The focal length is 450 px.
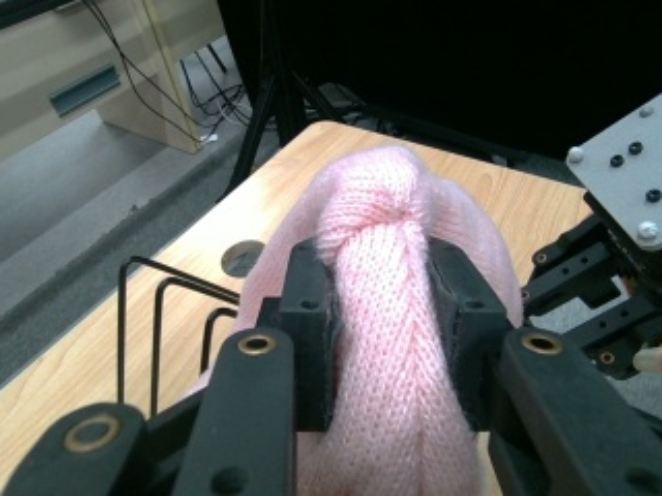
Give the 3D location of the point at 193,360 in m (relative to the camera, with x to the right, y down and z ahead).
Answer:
(-0.114, 0.093, 0.370)

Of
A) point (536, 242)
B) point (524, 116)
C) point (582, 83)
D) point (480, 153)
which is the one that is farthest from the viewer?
point (480, 153)

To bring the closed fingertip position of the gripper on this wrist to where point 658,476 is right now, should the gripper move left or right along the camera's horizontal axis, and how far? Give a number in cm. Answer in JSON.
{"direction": "right", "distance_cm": 2.7}

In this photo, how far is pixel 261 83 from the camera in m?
1.393

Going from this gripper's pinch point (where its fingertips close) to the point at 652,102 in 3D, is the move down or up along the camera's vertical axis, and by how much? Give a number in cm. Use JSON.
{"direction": "up", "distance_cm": 6.3}

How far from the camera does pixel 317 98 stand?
4.739 ft

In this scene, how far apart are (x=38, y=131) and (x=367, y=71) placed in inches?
39.95

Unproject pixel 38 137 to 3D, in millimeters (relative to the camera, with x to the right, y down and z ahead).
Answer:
(-800, -302, 1210)

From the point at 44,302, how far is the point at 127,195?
0.455 meters

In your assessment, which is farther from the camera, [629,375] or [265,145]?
[265,145]

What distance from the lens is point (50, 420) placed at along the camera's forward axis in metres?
0.345

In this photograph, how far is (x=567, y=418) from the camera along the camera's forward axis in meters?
0.057

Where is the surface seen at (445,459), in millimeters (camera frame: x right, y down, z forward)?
(20, 37, 77)

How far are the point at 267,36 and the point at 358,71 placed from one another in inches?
15.35

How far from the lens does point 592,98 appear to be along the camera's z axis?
46.09 inches

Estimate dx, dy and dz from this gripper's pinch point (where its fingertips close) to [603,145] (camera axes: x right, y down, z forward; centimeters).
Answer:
(9.9, -4.8, 6.3)

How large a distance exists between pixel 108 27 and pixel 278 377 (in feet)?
4.819

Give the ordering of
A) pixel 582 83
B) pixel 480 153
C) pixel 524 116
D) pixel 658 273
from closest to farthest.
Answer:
pixel 658 273, pixel 582 83, pixel 524 116, pixel 480 153

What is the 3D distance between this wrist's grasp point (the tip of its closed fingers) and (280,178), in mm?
430

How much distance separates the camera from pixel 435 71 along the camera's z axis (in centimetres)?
138.2

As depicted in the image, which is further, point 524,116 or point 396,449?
point 524,116

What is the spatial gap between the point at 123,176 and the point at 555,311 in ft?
5.143

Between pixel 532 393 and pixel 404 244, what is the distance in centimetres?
3.9

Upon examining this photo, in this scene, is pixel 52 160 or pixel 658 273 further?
pixel 52 160

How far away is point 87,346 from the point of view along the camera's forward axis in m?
0.391

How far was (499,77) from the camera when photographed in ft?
4.186

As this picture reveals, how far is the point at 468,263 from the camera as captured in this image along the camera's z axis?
0.095 meters
